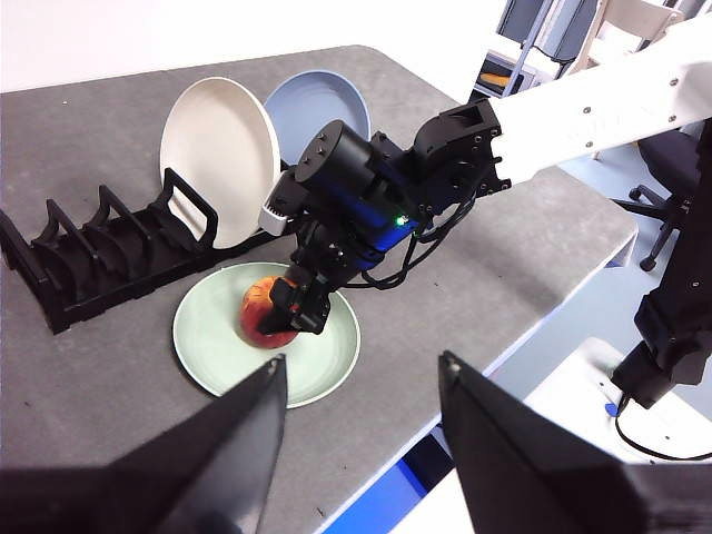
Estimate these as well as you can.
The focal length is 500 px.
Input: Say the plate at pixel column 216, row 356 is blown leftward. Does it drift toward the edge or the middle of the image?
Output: the edge
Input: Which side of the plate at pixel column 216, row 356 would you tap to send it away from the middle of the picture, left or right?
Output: right
